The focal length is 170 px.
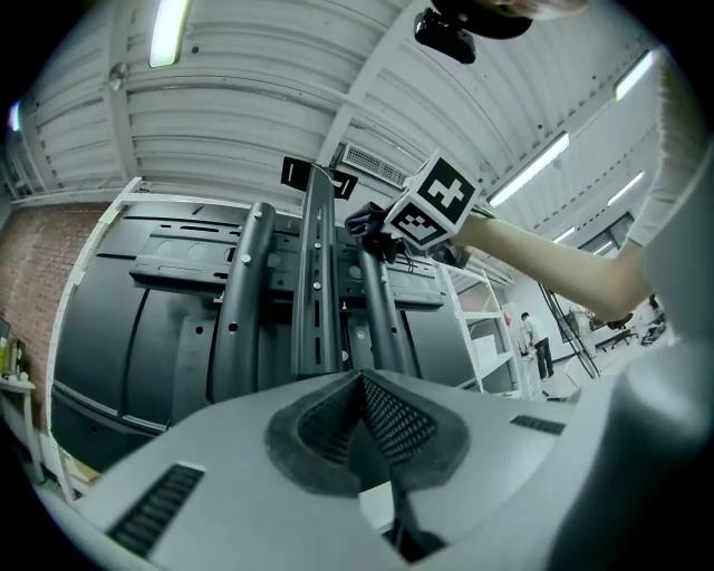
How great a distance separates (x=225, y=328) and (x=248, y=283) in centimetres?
6.1

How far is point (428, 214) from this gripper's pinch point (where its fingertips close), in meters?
0.144

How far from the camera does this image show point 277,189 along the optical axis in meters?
1.525

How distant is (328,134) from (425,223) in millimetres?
1434

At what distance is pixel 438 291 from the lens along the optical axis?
1.406 ft

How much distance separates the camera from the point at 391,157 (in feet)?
4.569

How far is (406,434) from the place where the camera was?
0.063 m

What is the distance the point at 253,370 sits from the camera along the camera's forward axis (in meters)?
0.156

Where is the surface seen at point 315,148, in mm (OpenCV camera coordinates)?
(-378, -1236, 1249)

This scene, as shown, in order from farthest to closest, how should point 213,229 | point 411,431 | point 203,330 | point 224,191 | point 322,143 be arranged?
point 224,191 > point 322,143 > point 213,229 > point 203,330 > point 411,431

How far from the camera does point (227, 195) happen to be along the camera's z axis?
143.8 cm

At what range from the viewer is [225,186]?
1.354 meters

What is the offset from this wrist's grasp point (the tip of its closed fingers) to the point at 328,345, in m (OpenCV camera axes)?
(-0.050, 0.035, 0.129)

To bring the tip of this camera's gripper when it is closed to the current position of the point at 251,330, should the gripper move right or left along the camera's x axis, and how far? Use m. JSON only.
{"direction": "left", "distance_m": 0.128}

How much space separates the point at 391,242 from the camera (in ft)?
1.037

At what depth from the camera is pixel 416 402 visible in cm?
6.6

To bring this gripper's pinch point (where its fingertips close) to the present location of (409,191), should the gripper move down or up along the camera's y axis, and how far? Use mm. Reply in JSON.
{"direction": "up", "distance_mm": 143}

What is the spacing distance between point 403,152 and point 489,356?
1.971 m

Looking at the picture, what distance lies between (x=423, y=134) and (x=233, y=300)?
6.222 feet

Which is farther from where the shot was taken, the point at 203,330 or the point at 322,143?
the point at 322,143

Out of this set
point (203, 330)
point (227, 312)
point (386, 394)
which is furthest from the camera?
point (203, 330)

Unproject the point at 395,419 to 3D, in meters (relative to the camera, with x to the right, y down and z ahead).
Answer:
(0.020, 0.069, 0.072)

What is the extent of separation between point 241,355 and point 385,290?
8.79 inches

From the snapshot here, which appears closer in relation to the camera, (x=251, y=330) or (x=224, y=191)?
(x=251, y=330)

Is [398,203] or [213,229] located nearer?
[398,203]

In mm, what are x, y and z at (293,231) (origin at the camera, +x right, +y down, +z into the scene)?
(-178, -153, 446)

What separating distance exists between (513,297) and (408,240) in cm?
549.4
